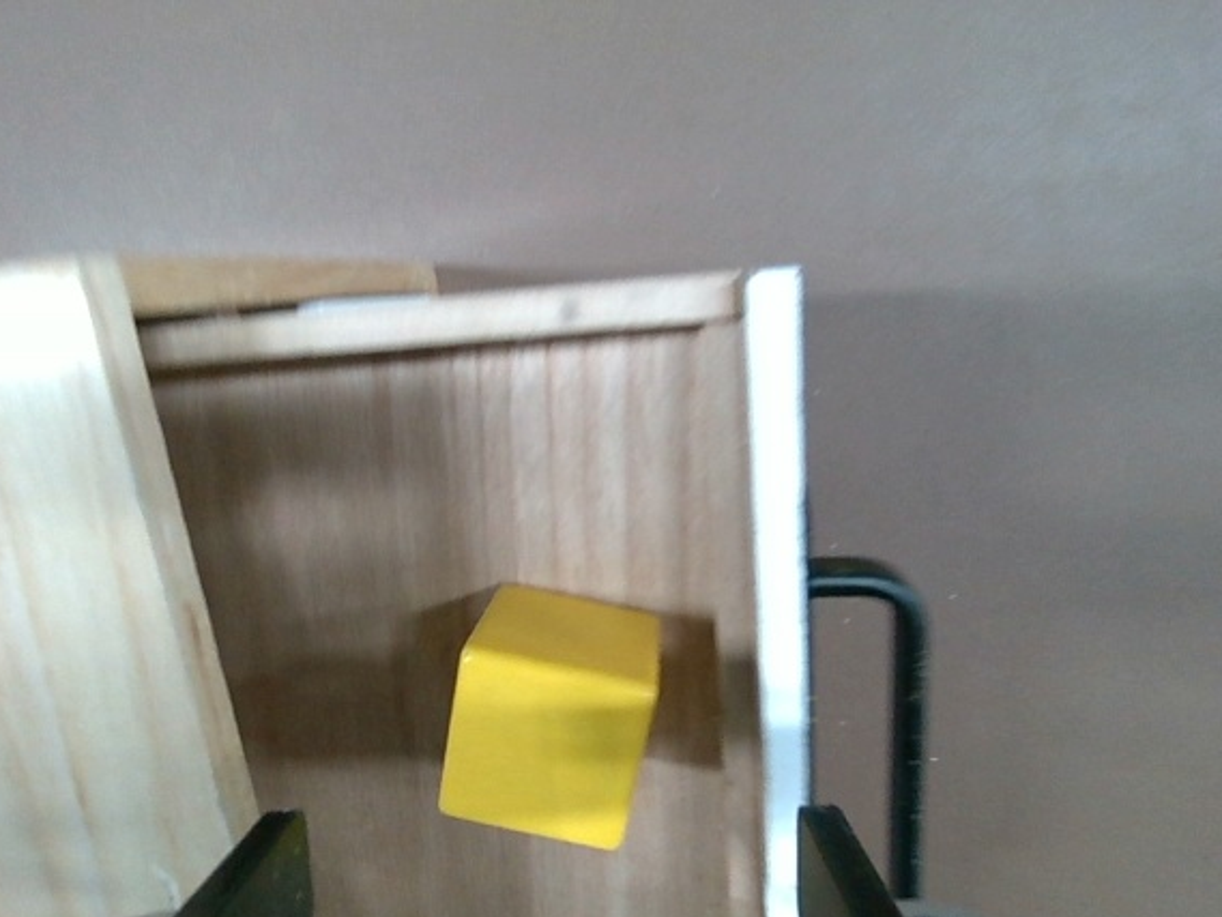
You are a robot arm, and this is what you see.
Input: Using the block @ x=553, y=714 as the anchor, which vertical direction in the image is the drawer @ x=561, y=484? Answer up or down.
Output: Up
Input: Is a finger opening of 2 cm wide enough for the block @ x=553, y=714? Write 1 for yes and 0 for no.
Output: 0
